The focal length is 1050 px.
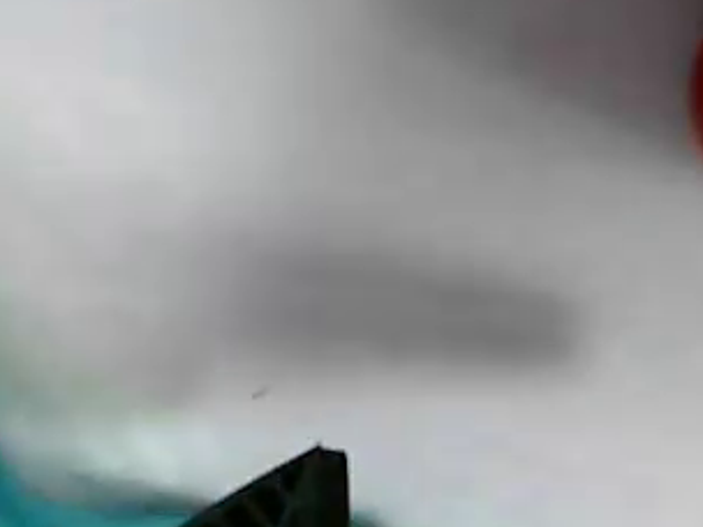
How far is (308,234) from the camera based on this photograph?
0.407 feet

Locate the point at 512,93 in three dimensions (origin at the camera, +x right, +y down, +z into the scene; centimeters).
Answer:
(1.8, -1.9, 11.9)

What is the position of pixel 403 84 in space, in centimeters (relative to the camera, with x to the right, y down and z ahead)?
(0.6, -2.0, 11.7)

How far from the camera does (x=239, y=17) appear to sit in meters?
0.111

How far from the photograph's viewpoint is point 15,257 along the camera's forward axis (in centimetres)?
12.0

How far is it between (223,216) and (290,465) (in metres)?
0.030

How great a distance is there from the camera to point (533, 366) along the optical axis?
13.9 cm

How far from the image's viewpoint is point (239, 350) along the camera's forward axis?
0.427ft

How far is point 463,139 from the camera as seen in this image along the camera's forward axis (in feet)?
0.397

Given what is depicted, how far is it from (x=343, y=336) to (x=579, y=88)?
4.1 centimetres

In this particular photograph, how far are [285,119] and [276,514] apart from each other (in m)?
0.044

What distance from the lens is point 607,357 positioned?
0.458 ft

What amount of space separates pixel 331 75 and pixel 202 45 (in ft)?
0.046

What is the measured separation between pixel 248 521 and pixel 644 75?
0.067 metres

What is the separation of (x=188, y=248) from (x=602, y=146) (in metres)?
0.050

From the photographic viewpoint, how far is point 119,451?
0.135 meters

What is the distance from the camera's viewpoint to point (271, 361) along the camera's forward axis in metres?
0.132

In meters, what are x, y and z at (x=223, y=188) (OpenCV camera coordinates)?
(-0.014, -0.008, 0.120)
